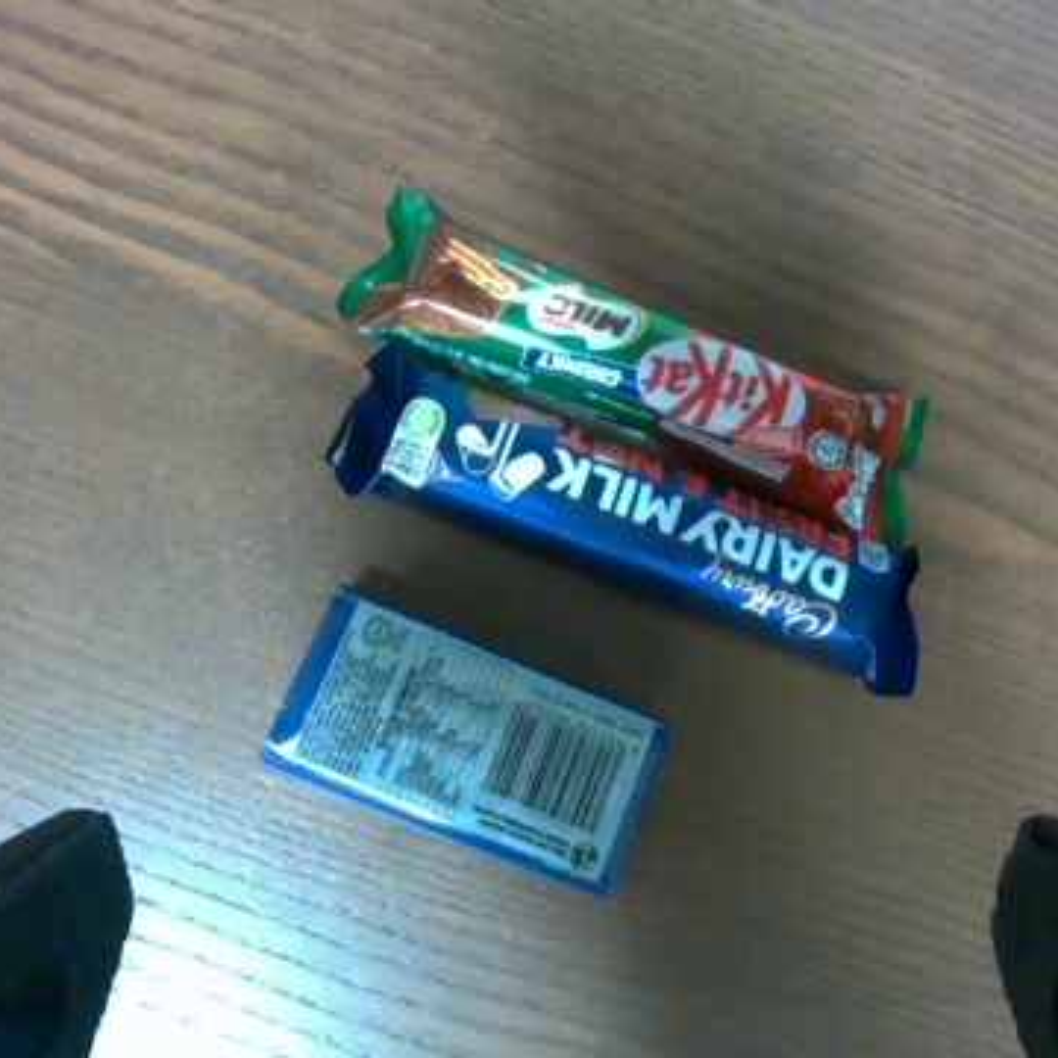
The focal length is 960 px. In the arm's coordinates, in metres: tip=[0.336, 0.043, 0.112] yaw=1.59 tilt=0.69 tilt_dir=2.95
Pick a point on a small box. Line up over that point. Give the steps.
Small box: pixel (462, 733)
Going straight down, the gripper lands at: (461, 805)
Error right in the image ≈ 0.000 m
Error up in the image ≈ 0.014 m
Image right, in the arm's axes = (cos(yaw), sin(yaw)) = (cos(1.59), sin(1.59)) = (-0.019, 1.000)
Image up, in the arm's axes = (-sin(yaw), cos(yaw)) = (-1.000, -0.019)
Move = error right · image right + error up · image up = 0.000 · (-0.019, 1.000) + 0.014 · (-1.000, -0.019) = (-0.014, 0.000) m
Target = tip + move = (0.336, 0.043) + (-0.014, 0.000) = (0.322, 0.043) m
Distance to move = √((-0.014)² + 0.000²) = 0.014 m
Lined up before moving (within 0.02 m)? 0.014 < 0.02, so yes
